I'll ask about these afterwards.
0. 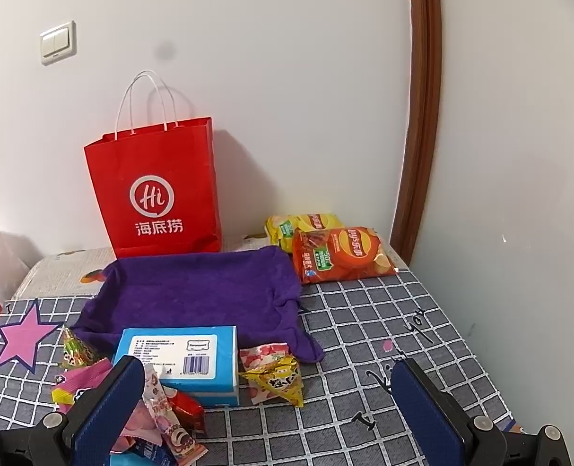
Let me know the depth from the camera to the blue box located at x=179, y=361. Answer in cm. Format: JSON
{"estimate_cm": 29.3}
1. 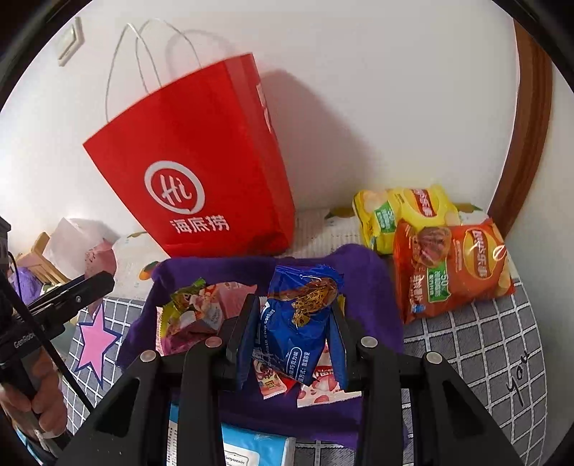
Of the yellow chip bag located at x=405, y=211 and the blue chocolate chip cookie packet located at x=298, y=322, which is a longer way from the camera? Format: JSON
{"estimate": "yellow chip bag"}
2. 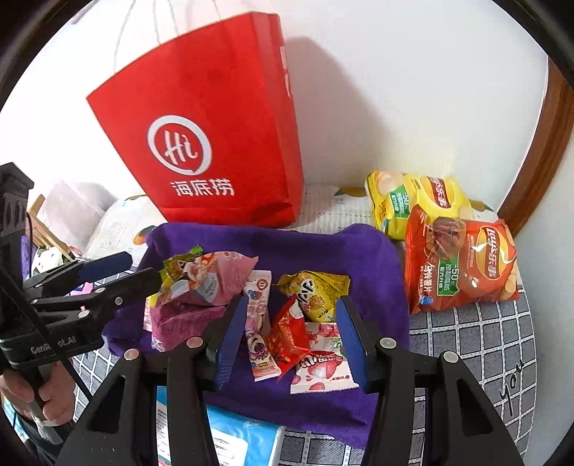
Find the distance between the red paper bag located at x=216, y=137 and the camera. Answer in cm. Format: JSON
{"estimate_cm": 18.8}
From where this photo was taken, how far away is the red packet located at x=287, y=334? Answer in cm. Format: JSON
{"estimate_cm": 18.2}
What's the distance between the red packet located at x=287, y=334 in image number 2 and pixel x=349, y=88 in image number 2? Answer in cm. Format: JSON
{"estimate_cm": 30.2}
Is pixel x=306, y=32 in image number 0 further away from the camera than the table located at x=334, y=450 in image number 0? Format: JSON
{"estimate": true}
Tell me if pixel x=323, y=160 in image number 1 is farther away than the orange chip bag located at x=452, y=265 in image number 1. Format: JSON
{"estimate": true}
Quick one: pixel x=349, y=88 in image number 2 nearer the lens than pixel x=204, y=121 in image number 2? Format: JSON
{"estimate": false}
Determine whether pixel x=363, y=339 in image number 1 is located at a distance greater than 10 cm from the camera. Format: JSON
{"estimate": false}
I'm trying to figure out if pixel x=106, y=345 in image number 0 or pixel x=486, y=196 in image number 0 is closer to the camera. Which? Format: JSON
{"estimate": "pixel x=106, y=345 in image number 0"}
